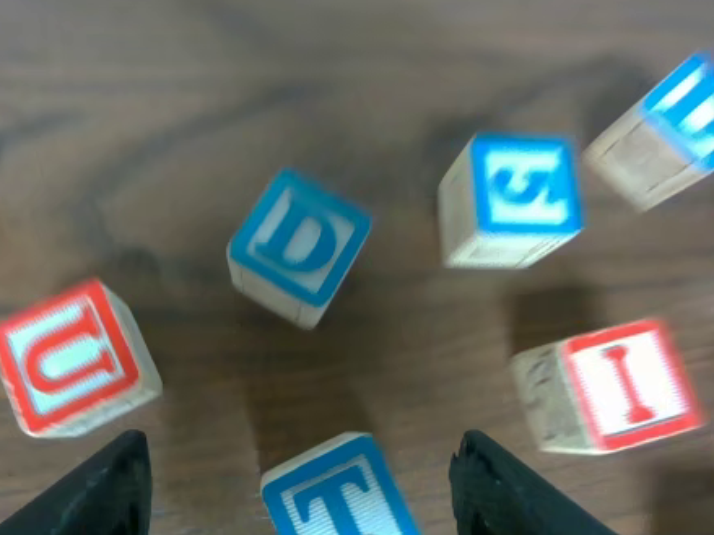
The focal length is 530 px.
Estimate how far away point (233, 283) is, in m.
0.164
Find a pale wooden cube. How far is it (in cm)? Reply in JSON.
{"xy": [607, 395], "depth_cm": 13.1}
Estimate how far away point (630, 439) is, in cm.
12.9
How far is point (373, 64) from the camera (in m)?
0.186
